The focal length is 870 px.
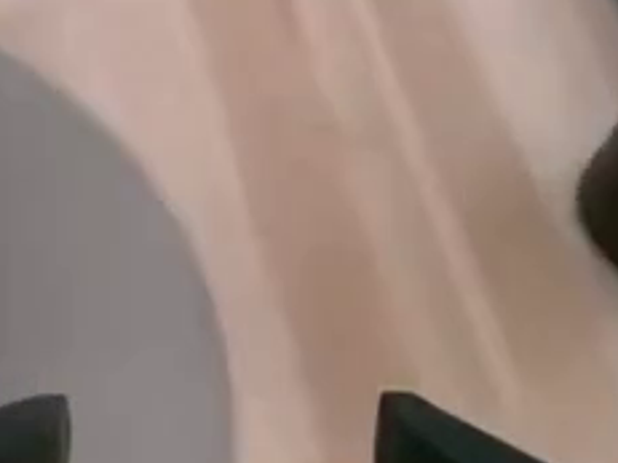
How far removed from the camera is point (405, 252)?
0.409 m

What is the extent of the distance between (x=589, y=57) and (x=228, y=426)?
0.292 meters

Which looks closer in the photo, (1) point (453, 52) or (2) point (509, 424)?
(2) point (509, 424)

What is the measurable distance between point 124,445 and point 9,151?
13.6 cm

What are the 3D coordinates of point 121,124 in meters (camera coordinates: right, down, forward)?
(-0.084, -0.048, 0.383)

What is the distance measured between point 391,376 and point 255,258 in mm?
76

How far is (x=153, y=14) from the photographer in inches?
16.37

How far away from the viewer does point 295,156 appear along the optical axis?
0.409 meters

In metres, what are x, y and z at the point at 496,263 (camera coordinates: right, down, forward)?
(0.082, 0.016, 0.424)

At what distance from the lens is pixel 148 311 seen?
34.8 centimetres

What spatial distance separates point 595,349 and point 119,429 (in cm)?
22.3

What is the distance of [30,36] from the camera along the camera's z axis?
38.7 cm

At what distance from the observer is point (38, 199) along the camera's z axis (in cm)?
35.2

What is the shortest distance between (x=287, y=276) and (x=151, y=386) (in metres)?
0.081

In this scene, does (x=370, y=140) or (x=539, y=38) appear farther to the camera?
(x=539, y=38)

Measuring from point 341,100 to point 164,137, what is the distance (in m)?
0.092

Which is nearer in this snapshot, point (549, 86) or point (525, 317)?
point (525, 317)

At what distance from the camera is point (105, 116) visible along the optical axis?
1.255 ft

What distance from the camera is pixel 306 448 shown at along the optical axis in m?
0.350

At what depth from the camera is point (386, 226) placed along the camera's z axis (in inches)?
16.17

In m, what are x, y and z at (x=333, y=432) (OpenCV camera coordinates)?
(0.009, 0.082, 0.357)
